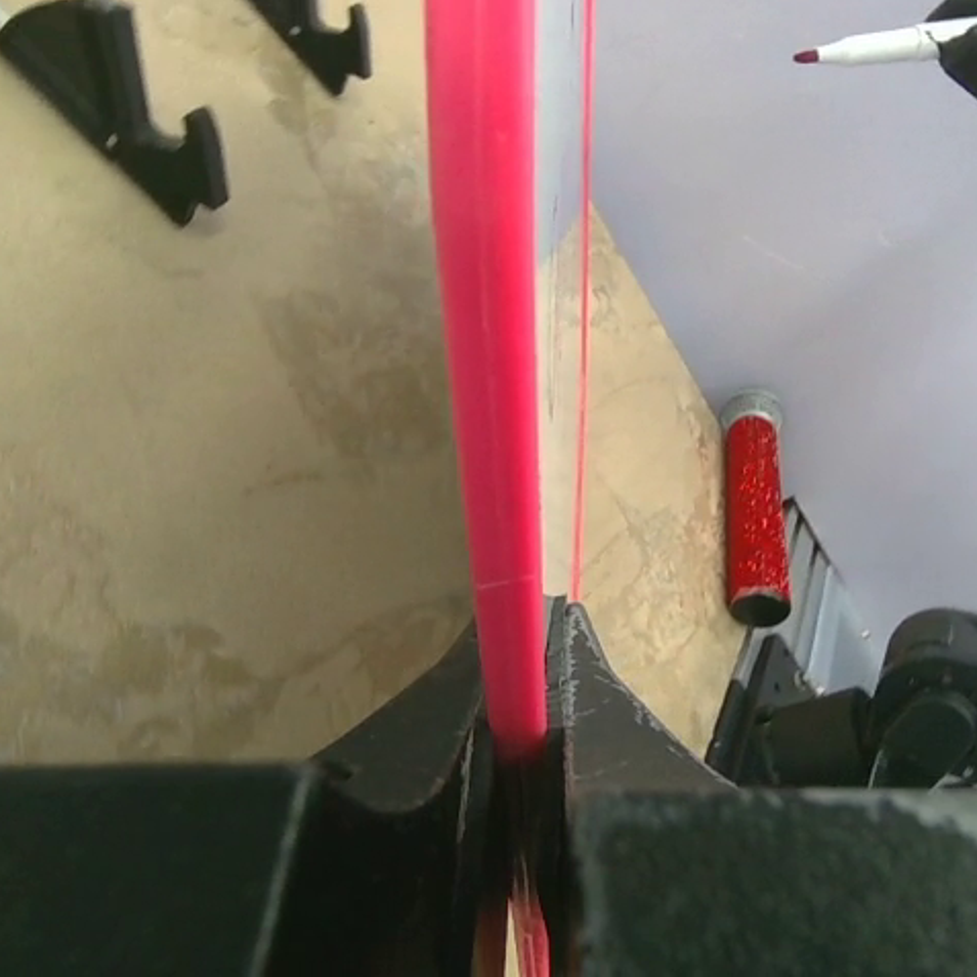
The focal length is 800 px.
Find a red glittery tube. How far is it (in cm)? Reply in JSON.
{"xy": [752, 418], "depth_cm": 64.4}
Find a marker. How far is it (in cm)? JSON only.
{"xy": [916, 44], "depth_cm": 22.6}
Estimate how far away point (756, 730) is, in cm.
45.4
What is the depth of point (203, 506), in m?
0.242
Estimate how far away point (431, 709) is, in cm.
9.0
